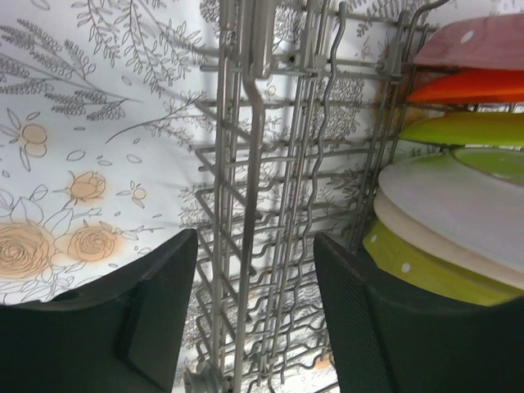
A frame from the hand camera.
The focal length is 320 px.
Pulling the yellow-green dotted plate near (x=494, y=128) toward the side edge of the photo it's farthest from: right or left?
left
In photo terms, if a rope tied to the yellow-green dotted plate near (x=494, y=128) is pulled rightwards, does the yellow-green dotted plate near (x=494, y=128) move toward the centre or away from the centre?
away from the centre
